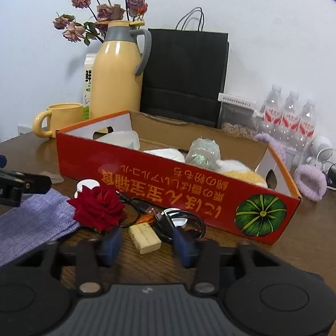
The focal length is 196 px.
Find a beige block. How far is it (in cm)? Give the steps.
Pixel: (144, 238)
Opposite edges: (136, 223), (152, 252)
Size in pixels = sqrt((152 - 136)^2 + (252 - 223)^2) = 33 px
Real size: about 3.3 cm
Distance = focal length * real size / size in pixels = 196 * 3.3 / 33 = 19.6 cm
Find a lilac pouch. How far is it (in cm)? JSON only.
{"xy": [24, 225], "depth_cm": 17.9}
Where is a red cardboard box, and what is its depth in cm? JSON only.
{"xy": [147, 173], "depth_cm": 22.2}
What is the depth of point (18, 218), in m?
0.189
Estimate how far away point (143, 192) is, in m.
0.238
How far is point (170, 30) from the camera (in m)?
0.448
